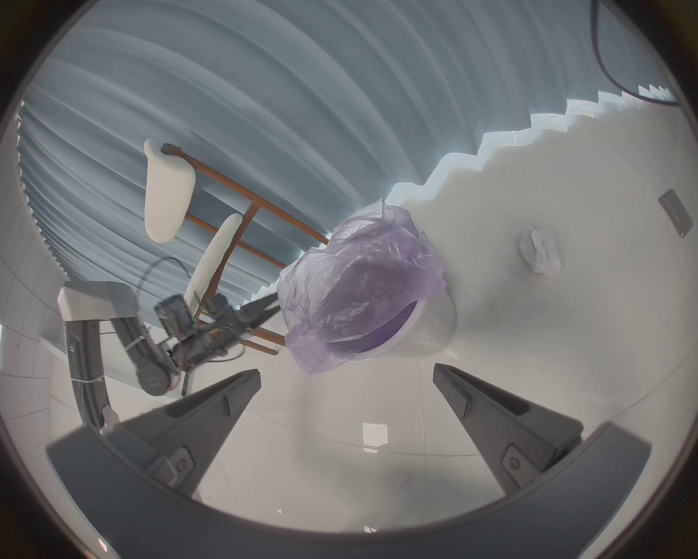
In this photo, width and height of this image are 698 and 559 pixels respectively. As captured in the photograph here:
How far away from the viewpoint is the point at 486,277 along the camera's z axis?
0.366 m

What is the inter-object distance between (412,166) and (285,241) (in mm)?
660

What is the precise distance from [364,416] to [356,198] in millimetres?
680

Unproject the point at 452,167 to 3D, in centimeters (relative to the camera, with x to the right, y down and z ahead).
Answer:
(37.4, -39.8, 56.1)

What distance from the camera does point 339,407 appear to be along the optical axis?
478mm

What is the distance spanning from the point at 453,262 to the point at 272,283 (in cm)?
100.7

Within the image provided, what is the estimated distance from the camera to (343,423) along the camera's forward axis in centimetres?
44.2

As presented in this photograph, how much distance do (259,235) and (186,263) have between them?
57.7 cm

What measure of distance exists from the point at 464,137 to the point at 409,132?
175mm

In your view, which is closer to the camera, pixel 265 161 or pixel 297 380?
pixel 265 161

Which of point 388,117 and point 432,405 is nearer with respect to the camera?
point 432,405

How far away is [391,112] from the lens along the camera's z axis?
41.1 centimetres

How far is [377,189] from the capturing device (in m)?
0.652

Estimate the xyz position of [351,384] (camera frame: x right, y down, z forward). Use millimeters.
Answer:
(11, 289, 487)

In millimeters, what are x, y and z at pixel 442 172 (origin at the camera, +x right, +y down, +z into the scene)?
(342, -388, 587)

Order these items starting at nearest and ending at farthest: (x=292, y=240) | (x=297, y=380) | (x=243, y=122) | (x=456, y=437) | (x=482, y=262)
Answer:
(x=456, y=437) < (x=482, y=262) < (x=243, y=122) < (x=297, y=380) < (x=292, y=240)

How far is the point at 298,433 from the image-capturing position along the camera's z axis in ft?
1.722

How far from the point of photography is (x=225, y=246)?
1.352ft

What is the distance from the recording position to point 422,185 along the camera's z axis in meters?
0.576

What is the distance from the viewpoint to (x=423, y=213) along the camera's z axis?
1.906ft

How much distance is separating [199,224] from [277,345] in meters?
0.655

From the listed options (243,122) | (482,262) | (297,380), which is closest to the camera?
(482,262)
